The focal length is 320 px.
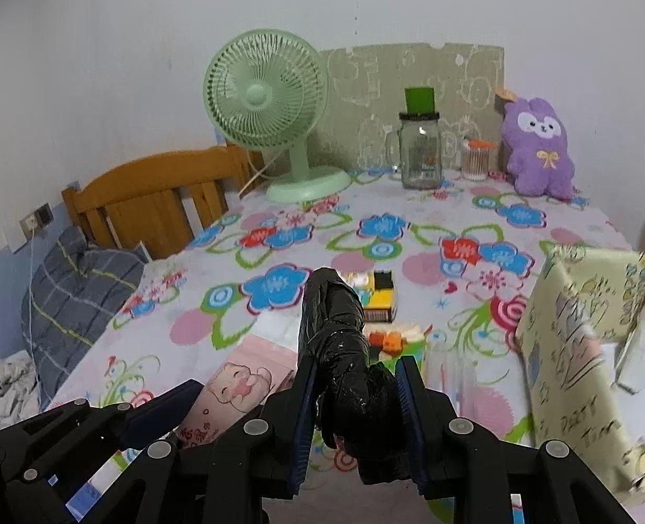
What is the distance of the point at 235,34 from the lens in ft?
1.942

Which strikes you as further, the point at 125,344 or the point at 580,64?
the point at 580,64

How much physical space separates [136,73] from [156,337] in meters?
0.811

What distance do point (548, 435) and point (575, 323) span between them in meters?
0.069

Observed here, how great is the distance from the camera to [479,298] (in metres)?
0.285

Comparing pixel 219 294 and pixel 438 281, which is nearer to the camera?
pixel 438 281

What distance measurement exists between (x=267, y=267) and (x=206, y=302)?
0.294ft

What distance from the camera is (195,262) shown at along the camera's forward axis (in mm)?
455

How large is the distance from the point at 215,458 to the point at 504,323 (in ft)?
0.879

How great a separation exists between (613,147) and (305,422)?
0.819 m

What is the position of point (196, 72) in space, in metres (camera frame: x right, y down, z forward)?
(-0.328, -0.478, 0.664)

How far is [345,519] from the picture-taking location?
0.144 m

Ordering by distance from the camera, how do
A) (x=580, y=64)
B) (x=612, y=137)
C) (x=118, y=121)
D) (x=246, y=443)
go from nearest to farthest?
(x=246, y=443) → (x=580, y=64) → (x=612, y=137) → (x=118, y=121)

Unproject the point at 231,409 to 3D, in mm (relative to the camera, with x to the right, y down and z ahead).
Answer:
(-45, 69, 138)

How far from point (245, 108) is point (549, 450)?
0.533 meters

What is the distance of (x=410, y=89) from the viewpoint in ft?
1.556

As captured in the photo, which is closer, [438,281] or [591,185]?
[438,281]

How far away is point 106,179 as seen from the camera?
893mm

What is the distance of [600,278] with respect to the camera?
0.162 meters

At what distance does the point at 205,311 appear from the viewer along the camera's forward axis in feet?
1.140

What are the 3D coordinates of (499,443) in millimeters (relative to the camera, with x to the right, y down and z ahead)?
(43, 45, 61)

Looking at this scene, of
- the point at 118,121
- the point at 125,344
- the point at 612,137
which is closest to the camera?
the point at 125,344

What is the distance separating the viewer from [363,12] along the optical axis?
0.511 metres
